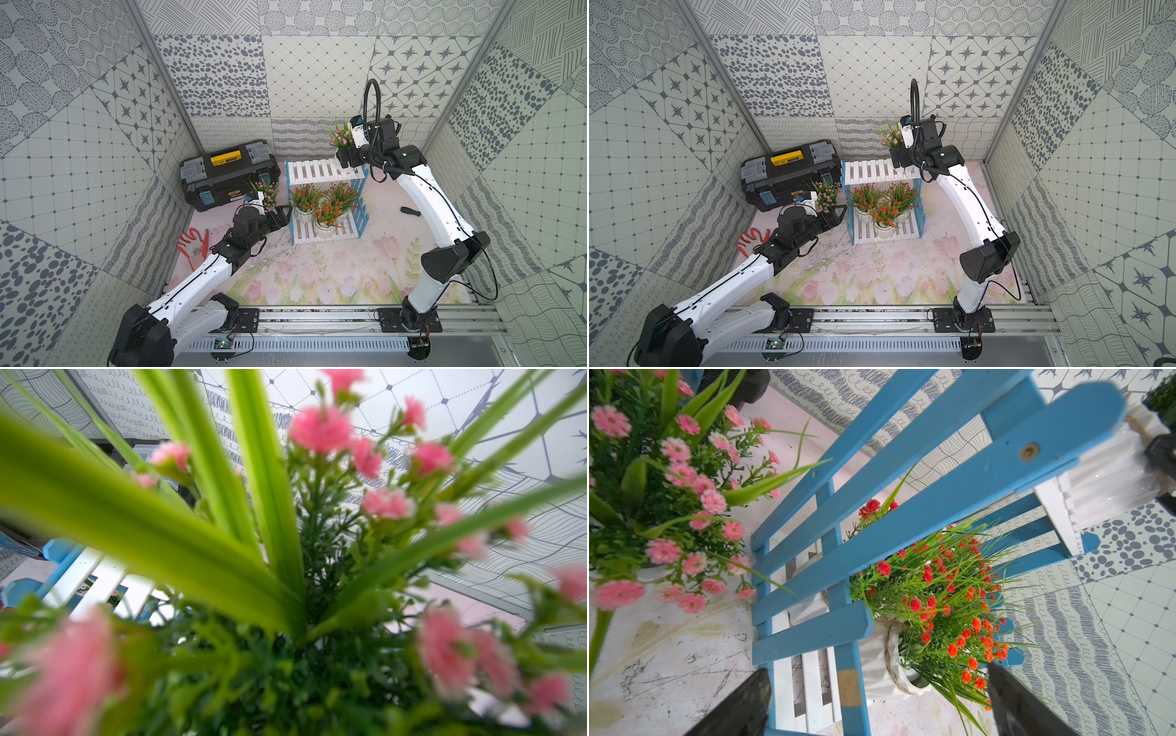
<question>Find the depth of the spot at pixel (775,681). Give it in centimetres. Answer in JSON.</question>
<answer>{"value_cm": 22}</answer>
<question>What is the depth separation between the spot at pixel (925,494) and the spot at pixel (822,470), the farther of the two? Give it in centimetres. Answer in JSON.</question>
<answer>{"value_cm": 7}</answer>
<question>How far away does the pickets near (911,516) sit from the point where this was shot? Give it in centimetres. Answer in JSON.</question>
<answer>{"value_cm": 12}</answer>
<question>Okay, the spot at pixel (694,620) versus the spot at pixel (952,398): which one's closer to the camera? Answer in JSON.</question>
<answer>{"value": "spot at pixel (952,398)"}</answer>
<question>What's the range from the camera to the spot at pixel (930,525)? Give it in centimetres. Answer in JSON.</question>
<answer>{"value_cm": 11}</answer>
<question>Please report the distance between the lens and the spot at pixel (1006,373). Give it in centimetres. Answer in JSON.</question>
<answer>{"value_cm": 9}</answer>
